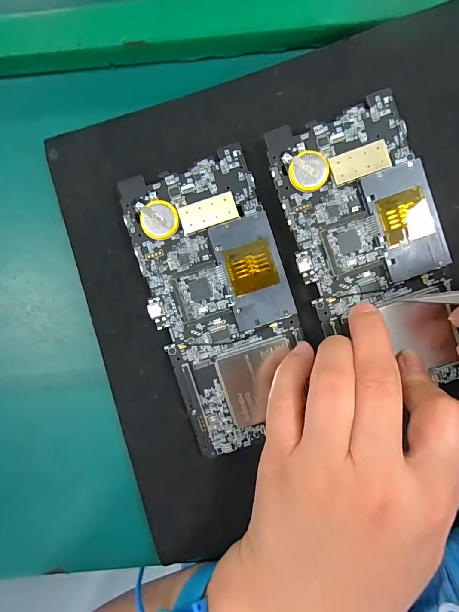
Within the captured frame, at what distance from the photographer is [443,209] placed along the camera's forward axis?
18.2 centimetres

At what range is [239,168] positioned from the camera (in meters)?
0.18

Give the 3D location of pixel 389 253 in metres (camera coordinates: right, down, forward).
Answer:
(0.084, -0.027, 0.176)

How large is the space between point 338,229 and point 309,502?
13.0 centimetres

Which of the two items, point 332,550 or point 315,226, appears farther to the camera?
point 315,226

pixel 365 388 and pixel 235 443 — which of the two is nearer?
pixel 365 388

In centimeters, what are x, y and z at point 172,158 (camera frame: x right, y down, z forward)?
(-3.1, -8.1, 18.3)

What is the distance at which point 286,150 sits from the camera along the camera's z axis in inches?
6.90

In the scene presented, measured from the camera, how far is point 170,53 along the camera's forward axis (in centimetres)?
18.7

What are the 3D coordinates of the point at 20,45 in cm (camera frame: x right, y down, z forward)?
(-11.4, -14.2, 18.3)

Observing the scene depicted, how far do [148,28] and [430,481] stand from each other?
0.25m

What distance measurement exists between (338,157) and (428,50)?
2.78 inches

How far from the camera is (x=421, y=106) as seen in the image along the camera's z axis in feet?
0.57

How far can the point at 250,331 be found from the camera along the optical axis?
0.18 metres

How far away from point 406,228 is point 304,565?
0.16 m

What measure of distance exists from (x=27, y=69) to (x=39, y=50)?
15mm

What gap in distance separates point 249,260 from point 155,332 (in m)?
0.07

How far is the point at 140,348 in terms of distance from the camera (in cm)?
18.9

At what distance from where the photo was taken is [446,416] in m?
0.14

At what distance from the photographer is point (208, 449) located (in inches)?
7.26

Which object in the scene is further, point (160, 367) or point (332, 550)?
point (160, 367)
